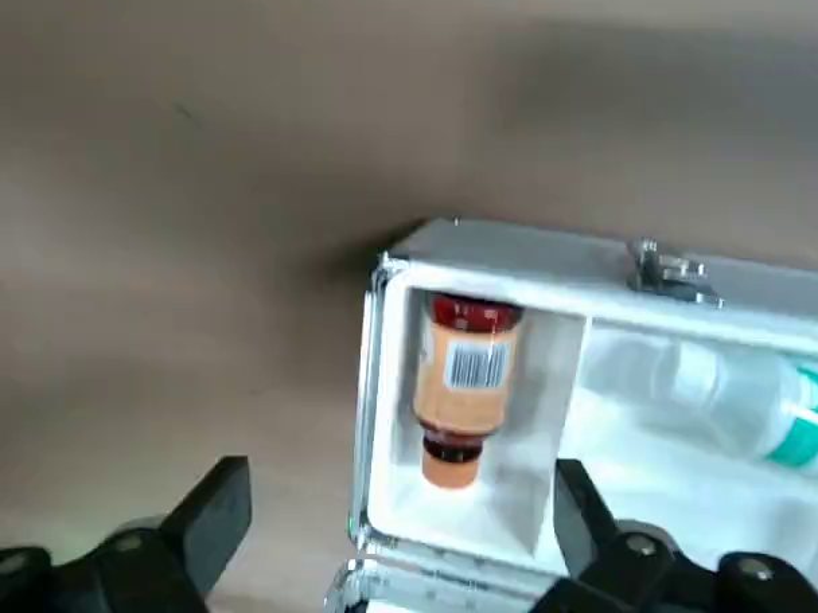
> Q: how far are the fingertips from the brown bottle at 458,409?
approximately 0.079m
